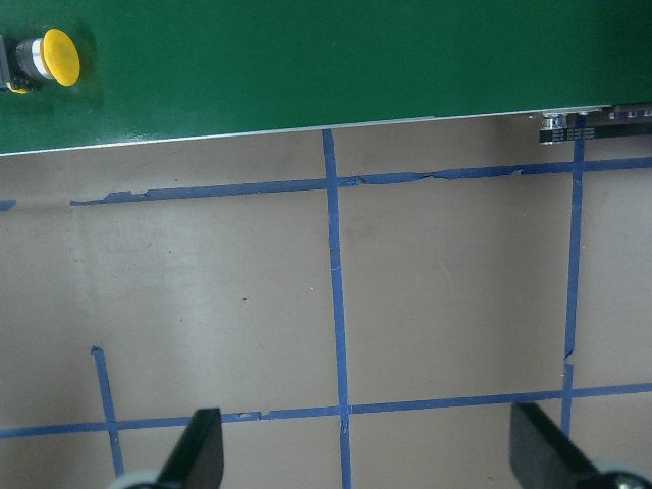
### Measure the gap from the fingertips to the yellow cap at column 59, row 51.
34.0 cm.

